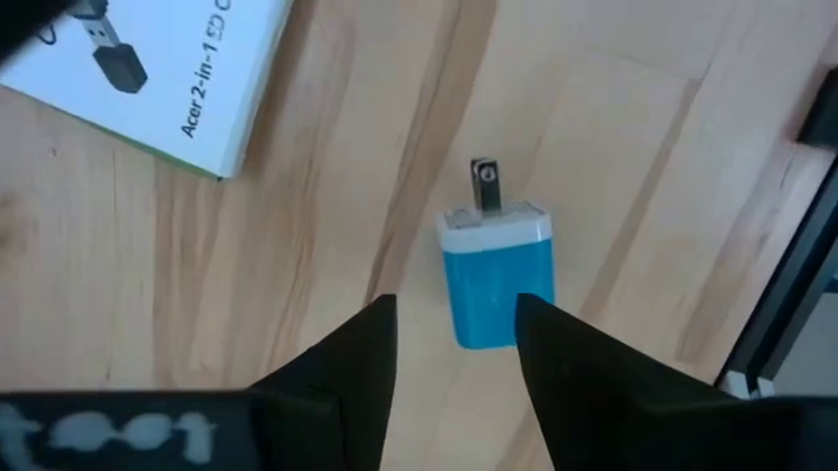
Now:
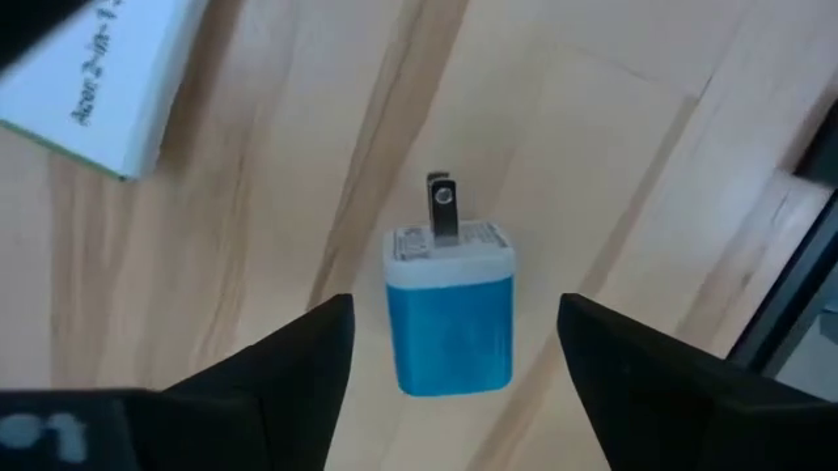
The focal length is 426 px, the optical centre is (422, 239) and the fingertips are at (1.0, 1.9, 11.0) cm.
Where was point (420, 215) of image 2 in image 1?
[466, 197]
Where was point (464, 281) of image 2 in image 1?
[509, 244]
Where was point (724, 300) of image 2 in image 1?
[744, 261]
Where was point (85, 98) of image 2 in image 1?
[193, 115]
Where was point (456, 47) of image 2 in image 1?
[486, 57]
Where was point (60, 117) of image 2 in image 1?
[172, 130]
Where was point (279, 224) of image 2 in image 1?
[342, 215]
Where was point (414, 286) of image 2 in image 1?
[467, 250]
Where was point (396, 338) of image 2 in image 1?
[452, 296]
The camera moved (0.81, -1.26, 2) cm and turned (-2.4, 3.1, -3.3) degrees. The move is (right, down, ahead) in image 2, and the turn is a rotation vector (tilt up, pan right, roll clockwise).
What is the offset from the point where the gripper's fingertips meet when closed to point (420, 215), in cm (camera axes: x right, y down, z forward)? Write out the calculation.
Match in image 1: (466, 197)
Lens distortion: small
Without the rotation = (466, 197) rotated by (2.4, -3.1, 3.3) degrees = (446, 181)
Parallax in y = 181 - 215 = -34 px
Pixels from centre = 181 - 239 = -58 px
Depth = (focal length · move down - pixels from centre · move ahead) / parallax = (426 · (-1.26) - (-58) · 2) / (-34) = (-536.76 - (-116)) / (-34) = -420.76 / (-34) = 12.4 cm
Right of the camera = (x - centre x) · depth / focal length = (420 - 422) · 12.4 / 426 = -0.1 cm
Down from the camera = (y - centre y) · depth / focal length = (215 - 239) · 12.4 / 426 = -0.7 cm
From the fingertips = (right, down, depth) - fingertips = (-0.1, -0.7, 12.4) - (1.0, 1.9, 11.0) = (-1.1, -2.6, 1.4) cm
Would the fingertips close on that exact spot? no
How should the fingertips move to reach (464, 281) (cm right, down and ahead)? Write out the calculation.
Match in image 1: (509, 244)
Lens distortion: small
Without the rotation = (509, 244) rotated by (2.4, -3.1, 3.3) degrees = (485, 230)
Parallax in y = 230 - 281 = -51 px
Pixels from centre = 230 - 239 = -9 px
Depth = (focal length · move down - pixels from centre · move ahead) / parallax = (426 · (-1.26) - (-9) · 2) / (-51) = (-536.76 - (-18)) / (-51) = -518.76 / (-51) = 10.2 cm
Right of the camera = (x - centre x) · depth / focal length = (464 - 422) · 10.2 / 426 = 1.0 cm
Down from the camera = (y - centre y) · depth / focal length = (281 - 239) · 10.2 / 426 = 1.0 cm
From the fingertips = (right, down, depth) - fingertips = (1.0, 1.0, 10.2) - (1.0, 1.9, 11.0) = (0.0, -0.9, -0.8) cm
Would the fingertips close on that exact spot? maybe
